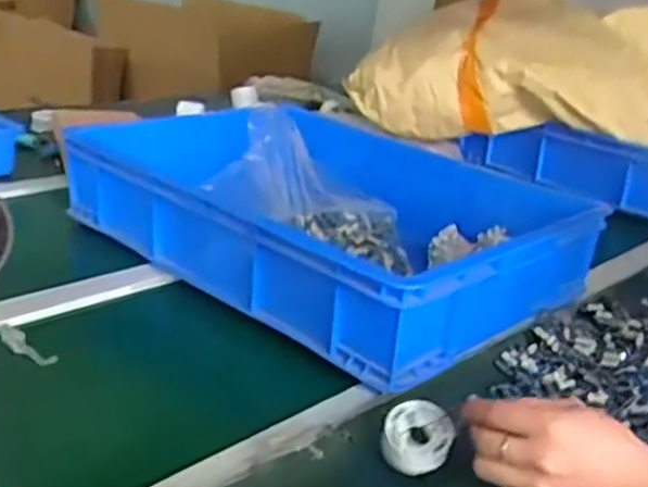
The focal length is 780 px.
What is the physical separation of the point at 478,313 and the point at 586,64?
0.68m

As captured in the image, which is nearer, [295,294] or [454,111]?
[295,294]

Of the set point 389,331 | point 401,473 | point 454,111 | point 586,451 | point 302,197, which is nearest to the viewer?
point 586,451

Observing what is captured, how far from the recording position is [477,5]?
140.0cm

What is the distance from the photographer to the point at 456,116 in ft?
4.46

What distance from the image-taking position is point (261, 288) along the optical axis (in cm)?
82.9

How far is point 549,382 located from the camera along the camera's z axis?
2.571ft

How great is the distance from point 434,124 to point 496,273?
25.98 inches

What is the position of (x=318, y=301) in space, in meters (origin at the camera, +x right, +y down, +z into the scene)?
(-0.005, 0.057, 0.764)

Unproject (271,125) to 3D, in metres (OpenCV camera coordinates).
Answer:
(-0.070, -0.160, 1.073)

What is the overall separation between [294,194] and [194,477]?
47.9 cm

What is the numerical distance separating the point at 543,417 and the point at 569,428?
0.02m

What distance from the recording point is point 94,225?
1.03 m

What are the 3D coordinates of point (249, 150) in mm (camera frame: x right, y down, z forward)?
(-97, -121, 1031)

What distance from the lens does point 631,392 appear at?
0.75 m

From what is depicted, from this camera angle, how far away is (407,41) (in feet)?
4.82

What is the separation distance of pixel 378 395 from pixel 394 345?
51 millimetres

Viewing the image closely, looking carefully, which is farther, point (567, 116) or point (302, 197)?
point (567, 116)

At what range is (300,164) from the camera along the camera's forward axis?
3.377 ft

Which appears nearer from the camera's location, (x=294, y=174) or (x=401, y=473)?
(x=401, y=473)

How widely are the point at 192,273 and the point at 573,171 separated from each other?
800mm

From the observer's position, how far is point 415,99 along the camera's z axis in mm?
1360

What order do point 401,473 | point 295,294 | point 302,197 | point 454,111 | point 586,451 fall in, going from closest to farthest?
point 586,451 < point 401,473 < point 295,294 < point 302,197 < point 454,111
